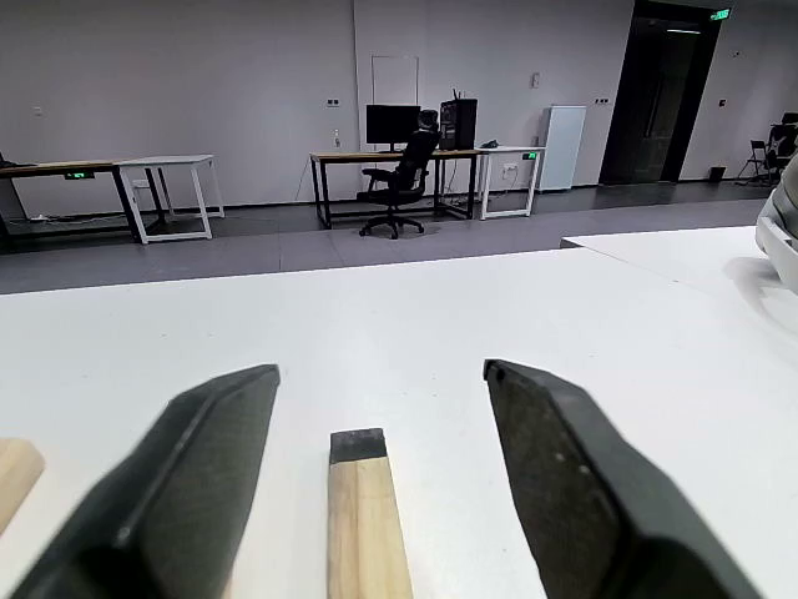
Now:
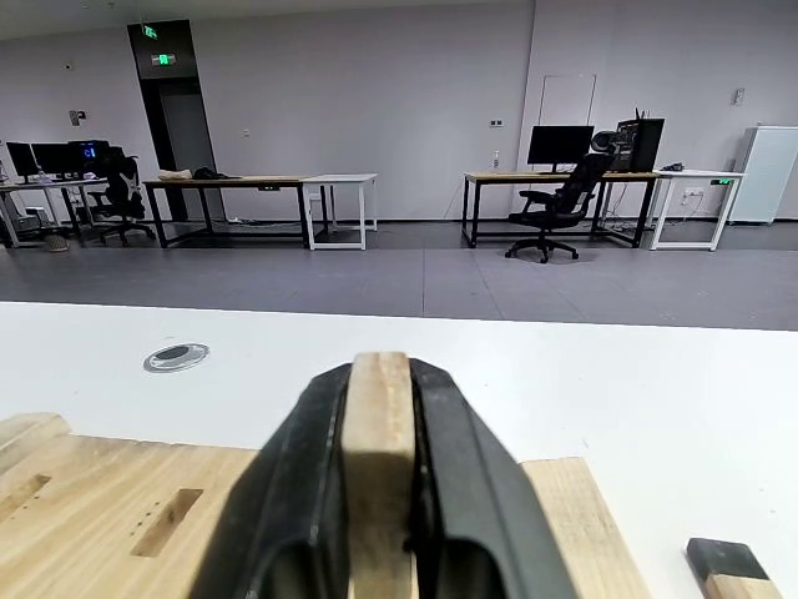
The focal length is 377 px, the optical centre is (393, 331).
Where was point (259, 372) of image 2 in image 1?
out of view
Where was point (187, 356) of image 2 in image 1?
out of view
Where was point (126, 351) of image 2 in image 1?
out of view
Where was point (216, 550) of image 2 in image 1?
on the gripper
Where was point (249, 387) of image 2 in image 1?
out of view
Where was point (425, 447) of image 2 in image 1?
on the gripper
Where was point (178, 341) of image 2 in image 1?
out of view
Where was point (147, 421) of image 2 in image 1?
out of view
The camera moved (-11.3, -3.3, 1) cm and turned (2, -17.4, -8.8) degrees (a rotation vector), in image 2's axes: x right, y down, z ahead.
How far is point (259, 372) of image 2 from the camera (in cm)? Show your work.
Same point in image 1: out of view, so can't triangulate
Estimated depth ≈ 29.2 cm
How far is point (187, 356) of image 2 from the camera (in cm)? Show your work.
Same point in image 1: out of view, so can't triangulate
Estimated depth ≈ 31.4 cm
